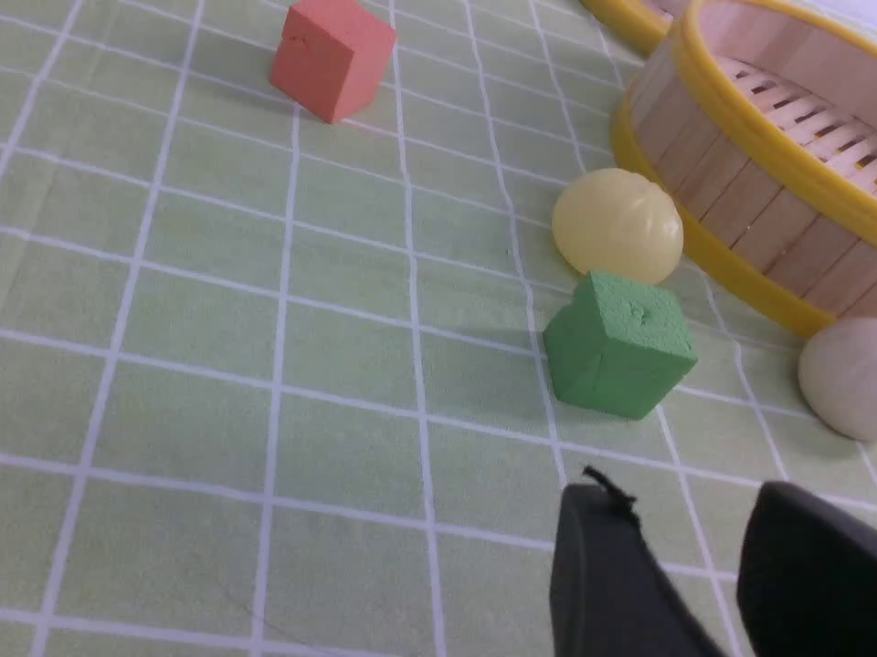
Q1. How wide do my fingers need to spread to hold the green cube? Report lengths in cm.
A1. 5.1

Q2. Estimate the distance from the camera to the green cube. Report lengths in cm.
A2. 26.0

